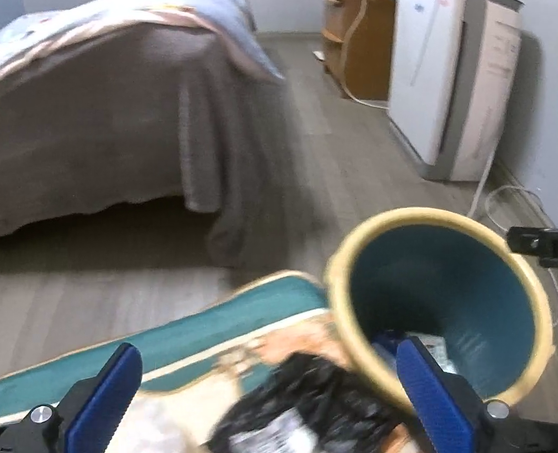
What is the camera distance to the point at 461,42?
2.003ft

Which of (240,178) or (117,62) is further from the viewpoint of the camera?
(240,178)

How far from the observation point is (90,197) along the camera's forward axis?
1.948 ft

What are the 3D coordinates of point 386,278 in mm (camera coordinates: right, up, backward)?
(141, -66, -405)

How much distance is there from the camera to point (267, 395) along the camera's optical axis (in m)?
0.22

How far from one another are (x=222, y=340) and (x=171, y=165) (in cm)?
38.0

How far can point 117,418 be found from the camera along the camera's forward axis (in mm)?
78

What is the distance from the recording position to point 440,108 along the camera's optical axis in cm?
75.0

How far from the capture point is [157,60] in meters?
0.45

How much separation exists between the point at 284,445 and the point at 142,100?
0.53 m

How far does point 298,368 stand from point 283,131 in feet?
3.26

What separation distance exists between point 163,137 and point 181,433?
464mm

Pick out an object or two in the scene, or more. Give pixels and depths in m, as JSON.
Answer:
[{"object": "black plastic bag", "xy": [302, 428], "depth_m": 0.206}, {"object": "rug", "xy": [218, 323], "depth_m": 0.294}]

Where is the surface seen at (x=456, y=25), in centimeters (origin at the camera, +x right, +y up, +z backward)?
(42.5, 49.2, -58.2)

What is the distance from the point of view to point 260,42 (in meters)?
2.47

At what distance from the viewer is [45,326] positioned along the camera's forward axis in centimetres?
54.9

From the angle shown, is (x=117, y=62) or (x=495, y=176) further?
(x=495, y=176)

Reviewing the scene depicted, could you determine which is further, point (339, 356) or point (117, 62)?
point (117, 62)
